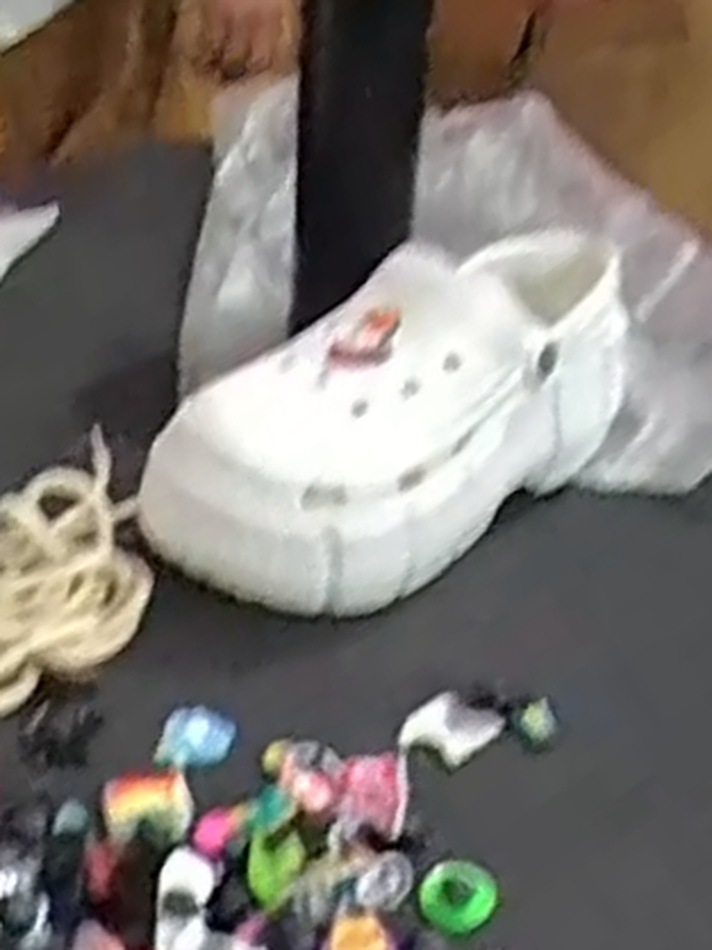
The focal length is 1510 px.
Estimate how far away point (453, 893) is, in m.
0.493
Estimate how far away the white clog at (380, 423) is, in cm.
65.4
